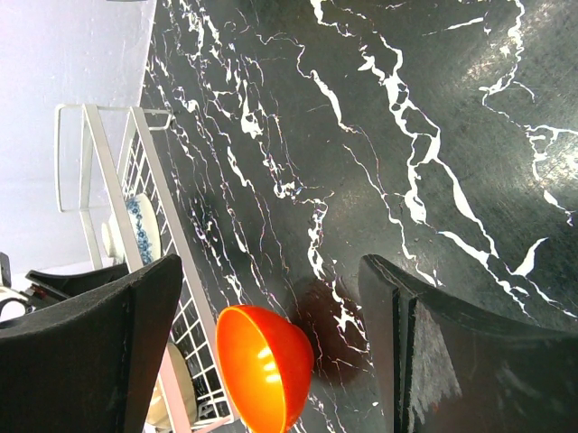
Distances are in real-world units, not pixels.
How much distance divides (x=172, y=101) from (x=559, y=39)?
1.490ft

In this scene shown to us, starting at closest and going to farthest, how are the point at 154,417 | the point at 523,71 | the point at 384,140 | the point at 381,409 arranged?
the point at 523,71 → the point at 384,140 → the point at 381,409 → the point at 154,417

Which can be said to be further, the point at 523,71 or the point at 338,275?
the point at 338,275

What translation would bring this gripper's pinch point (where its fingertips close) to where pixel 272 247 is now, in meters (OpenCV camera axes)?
(-0.009, 0.010, 0.192)

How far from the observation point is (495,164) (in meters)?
0.171

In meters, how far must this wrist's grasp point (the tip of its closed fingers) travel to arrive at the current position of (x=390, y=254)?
0.109

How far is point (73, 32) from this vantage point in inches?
19.17

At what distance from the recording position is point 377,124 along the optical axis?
0.224 m

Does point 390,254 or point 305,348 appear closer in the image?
point 390,254

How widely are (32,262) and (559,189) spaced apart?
1.124 metres

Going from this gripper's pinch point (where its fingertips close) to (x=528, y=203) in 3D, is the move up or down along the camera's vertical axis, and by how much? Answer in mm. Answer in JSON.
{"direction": "up", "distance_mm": 24}

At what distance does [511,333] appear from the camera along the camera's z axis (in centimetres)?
6.3

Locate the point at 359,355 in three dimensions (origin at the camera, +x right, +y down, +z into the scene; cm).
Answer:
(5.3, 10.2, 26.6)

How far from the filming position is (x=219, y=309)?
46.5cm

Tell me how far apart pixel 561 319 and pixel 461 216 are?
0.064m

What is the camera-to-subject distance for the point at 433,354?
0.080 meters

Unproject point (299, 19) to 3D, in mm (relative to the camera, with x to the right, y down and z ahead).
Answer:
(7, -151, 265)

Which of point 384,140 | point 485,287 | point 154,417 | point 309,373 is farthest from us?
point 154,417

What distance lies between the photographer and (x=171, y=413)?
1.003 feet

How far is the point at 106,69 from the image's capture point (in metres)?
0.550

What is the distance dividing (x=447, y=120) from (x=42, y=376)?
196mm

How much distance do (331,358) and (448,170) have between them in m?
0.182

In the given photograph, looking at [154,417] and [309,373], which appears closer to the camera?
[309,373]

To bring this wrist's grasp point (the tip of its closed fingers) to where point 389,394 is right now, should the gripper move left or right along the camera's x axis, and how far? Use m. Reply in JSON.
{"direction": "right", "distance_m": 0.040}

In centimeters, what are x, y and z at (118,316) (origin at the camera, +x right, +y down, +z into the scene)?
(-4.4, 2.5, 9.2)

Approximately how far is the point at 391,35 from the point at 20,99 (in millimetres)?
584

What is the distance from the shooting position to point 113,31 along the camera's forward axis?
0.506 metres
